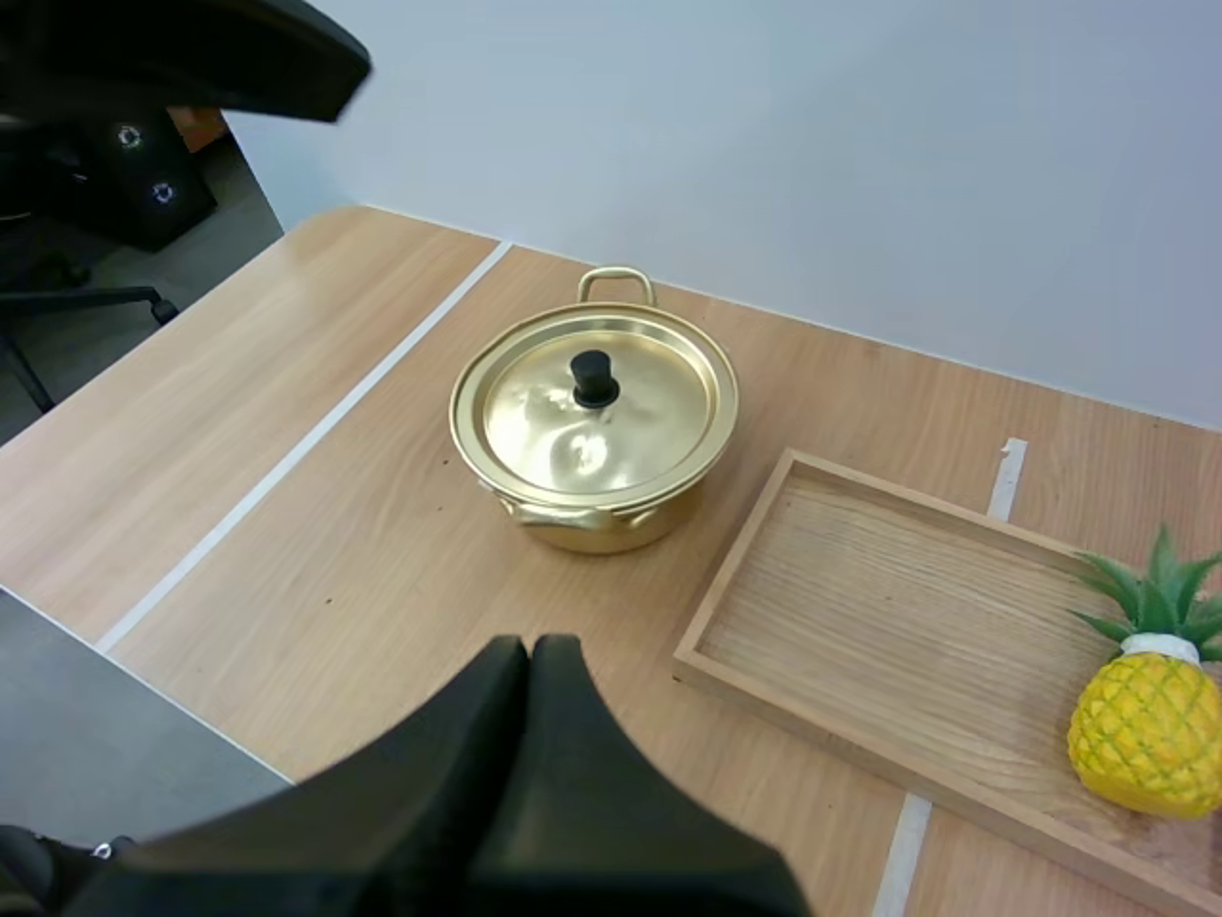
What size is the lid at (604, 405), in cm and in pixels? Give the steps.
Physical size ≈ 16.9 cm
Opposite edges: (451, 405), (736, 405)
Apparent size = 736 - 451 = 285 px
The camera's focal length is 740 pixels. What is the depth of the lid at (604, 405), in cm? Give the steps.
Distance = focal length × physical size / apparent size = 740 × 16.9 / 285 = 43.9 cm
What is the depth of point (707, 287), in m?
0.603
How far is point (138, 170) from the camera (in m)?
1.938
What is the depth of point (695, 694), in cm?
39.3
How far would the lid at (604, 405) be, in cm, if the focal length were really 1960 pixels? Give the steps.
Distance = focal length × physical size / apparent size = 1960 × 16.9 / 285 = 116.2 cm
